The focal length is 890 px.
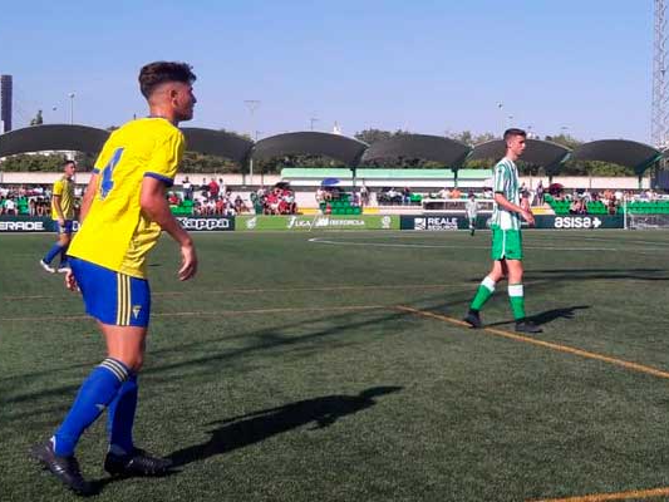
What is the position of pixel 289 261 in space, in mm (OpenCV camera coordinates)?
(-1019, 240, 19938)

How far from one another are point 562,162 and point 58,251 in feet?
161

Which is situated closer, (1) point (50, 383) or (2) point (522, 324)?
(1) point (50, 383)

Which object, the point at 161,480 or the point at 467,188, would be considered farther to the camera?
the point at 467,188

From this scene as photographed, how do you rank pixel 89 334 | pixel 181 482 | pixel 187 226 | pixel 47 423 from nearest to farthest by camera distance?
pixel 181 482, pixel 47 423, pixel 89 334, pixel 187 226

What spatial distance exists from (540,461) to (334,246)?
2155 centimetres

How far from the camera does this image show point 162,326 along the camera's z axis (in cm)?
964

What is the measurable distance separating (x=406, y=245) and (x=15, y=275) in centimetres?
1361

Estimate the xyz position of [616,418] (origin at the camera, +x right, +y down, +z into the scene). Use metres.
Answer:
(1.78, 1.05, 5.60)

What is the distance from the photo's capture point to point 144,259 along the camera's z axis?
438cm

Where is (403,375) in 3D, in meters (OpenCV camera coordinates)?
(0.54, 0.98, 6.96)

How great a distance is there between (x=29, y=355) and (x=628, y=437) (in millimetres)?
5120

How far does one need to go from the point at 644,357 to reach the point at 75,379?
4749 mm

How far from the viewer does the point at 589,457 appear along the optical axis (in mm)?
4755

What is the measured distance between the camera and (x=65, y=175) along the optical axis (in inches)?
635

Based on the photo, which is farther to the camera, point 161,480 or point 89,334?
point 89,334

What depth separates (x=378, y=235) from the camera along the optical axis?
35.5 m

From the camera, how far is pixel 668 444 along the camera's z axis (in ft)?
16.4

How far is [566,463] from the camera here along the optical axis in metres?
4.64

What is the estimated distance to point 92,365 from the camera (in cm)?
735

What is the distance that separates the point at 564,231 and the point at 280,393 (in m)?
36.1

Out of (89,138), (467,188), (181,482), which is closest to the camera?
(181,482)

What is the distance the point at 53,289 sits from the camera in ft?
44.5
